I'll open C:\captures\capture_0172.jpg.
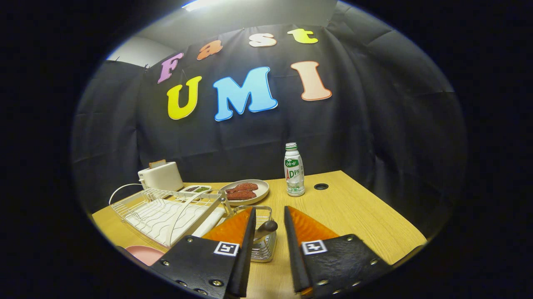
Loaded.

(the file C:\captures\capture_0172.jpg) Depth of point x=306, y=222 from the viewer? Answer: Depth: 10.2 centimeters.
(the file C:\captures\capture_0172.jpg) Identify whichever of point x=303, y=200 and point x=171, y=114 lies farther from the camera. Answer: Point x=171, y=114, by depth.
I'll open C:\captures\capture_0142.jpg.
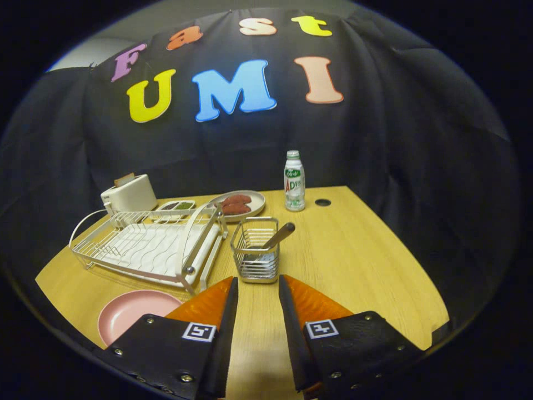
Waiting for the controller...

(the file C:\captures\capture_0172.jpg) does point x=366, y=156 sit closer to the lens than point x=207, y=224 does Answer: no
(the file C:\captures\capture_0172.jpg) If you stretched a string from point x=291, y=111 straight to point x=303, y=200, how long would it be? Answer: Roughly 44.5 centimeters.
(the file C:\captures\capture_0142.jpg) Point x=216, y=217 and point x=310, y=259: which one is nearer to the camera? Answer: Point x=310, y=259 is closer to the camera.
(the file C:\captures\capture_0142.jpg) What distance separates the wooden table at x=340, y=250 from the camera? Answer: Depth: 34.0 centimeters.
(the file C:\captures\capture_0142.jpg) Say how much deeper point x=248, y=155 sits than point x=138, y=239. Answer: 26.9 centimeters.
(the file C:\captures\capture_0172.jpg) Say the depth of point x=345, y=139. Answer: Point x=345, y=139 sits about 58.9 centimeters away.
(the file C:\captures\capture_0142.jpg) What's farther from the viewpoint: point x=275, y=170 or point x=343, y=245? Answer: My answer is point x=275, y=170.
